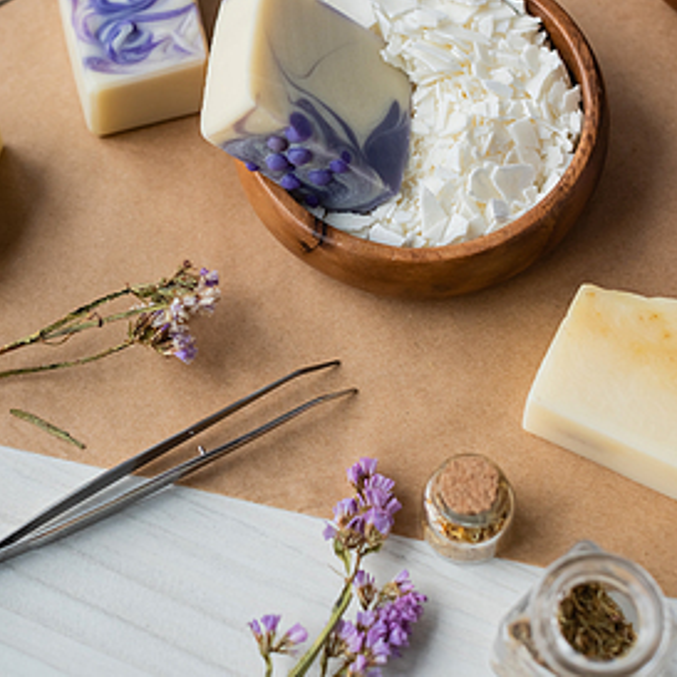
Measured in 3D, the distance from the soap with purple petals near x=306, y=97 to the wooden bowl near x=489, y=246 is 6.9 centimetres.
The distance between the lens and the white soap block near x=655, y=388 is 50.4 centimetres.
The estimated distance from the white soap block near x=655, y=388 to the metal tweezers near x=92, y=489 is 16.9 centimetres.
